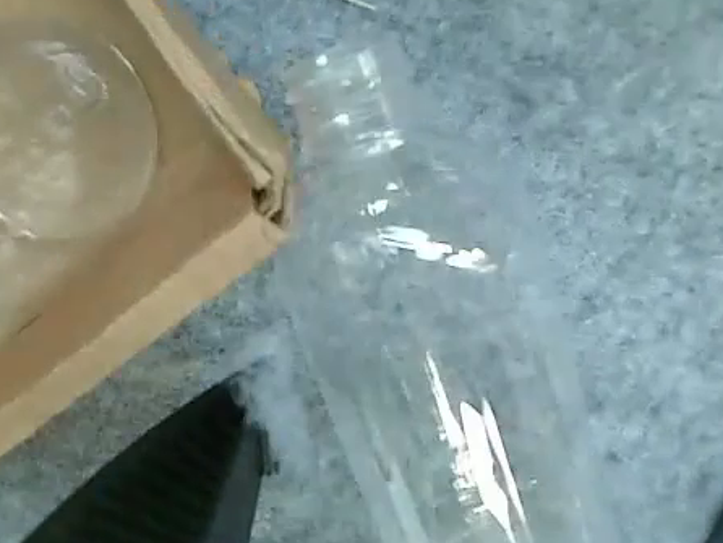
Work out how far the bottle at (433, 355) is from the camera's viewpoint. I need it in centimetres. 13.9cm from the camera.
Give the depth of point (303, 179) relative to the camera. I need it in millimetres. Approximately 131mm.
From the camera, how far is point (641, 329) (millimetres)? Roughly 146mm.
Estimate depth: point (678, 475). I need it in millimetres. I'd estimate 159mm.
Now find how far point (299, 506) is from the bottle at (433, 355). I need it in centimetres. Just about 5.1cm.
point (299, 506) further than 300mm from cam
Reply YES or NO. NO.
